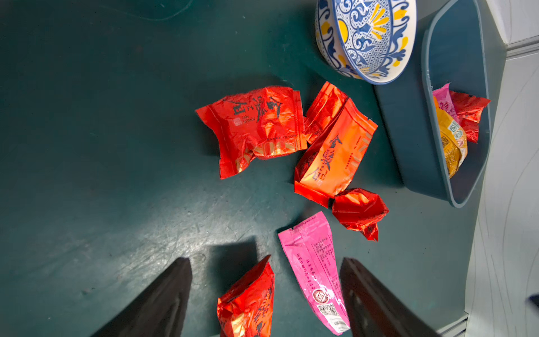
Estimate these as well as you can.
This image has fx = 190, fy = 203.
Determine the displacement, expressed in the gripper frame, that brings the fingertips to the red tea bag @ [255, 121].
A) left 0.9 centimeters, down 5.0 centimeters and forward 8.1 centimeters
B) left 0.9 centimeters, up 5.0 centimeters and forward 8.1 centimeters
B) left 0.9 centimeters, up 5.0 centimeters and forward 8.1 centimeters

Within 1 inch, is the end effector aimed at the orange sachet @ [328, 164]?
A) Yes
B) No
B) No

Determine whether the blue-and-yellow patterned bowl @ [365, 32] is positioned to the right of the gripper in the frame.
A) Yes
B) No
A) Yes

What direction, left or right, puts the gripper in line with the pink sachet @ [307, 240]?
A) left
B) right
B) right

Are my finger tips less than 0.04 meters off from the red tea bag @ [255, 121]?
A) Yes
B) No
B) No

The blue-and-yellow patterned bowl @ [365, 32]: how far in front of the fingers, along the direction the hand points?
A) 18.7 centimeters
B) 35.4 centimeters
A) 18.7 centimeters

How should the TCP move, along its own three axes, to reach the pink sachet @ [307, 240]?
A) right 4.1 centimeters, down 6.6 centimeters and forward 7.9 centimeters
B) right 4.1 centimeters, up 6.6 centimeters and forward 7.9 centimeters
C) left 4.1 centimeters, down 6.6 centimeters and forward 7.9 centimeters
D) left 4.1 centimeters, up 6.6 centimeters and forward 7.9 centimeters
A) right 4.1 centimeters, down 6.6 centimeters and forward 7.9 centimeters

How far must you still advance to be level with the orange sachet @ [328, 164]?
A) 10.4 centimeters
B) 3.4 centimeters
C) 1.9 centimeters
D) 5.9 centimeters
A) 10.4 centimeters

